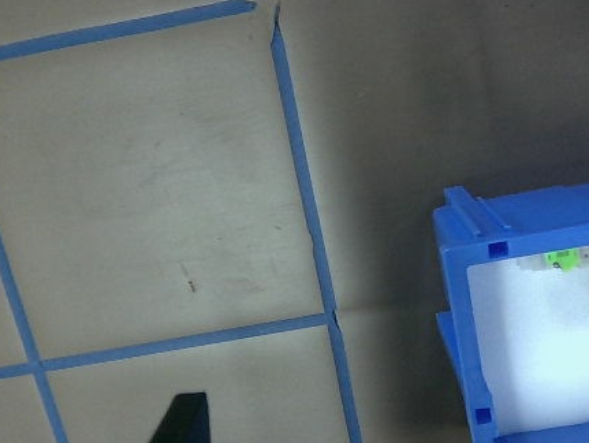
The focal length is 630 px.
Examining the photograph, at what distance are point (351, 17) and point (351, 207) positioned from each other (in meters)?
0.136

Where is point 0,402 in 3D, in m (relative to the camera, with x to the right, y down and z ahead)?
(-0.240, 0.148, 0.540)

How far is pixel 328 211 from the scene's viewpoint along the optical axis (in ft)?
1.553

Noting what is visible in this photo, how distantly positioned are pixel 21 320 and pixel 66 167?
0.435 ft

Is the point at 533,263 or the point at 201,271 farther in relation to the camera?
the point at 201,271

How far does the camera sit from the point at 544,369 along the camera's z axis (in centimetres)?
47.3

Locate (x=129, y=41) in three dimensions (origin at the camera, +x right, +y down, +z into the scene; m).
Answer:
(-0.116, -0.127, 0.452)

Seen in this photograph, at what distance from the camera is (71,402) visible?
1.755 ft

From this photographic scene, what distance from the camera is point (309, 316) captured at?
0.497m

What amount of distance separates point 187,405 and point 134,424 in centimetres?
43.2

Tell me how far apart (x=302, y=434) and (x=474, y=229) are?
26.5 cm

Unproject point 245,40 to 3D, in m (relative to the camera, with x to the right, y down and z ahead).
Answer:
(-0.034, -0.127, 0.445)

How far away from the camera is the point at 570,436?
467mm

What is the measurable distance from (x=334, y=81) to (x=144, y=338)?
0.824 ft

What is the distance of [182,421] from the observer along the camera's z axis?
130 millimetres

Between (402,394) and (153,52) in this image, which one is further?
(402,394)

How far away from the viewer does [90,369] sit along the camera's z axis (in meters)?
0.525

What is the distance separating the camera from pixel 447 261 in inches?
13.07

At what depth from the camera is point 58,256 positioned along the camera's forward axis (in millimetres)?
501

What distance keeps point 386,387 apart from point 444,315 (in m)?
0.079

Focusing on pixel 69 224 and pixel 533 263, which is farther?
pixel 69 224
